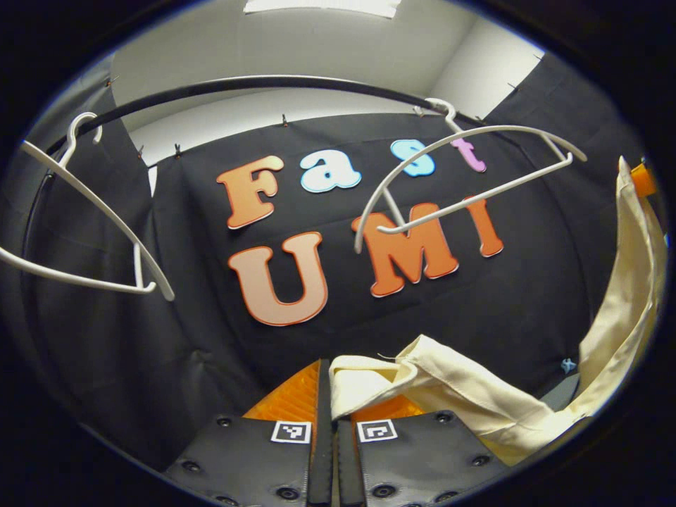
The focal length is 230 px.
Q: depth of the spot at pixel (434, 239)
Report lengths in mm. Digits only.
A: 750
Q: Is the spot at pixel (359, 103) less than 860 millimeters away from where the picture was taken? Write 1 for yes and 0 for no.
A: 0
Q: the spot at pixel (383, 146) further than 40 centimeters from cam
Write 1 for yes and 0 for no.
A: 1
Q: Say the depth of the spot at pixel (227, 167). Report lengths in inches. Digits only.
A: 33.6
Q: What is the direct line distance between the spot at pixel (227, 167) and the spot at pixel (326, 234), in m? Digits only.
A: 0.587
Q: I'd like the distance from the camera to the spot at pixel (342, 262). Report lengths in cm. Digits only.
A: 75.6
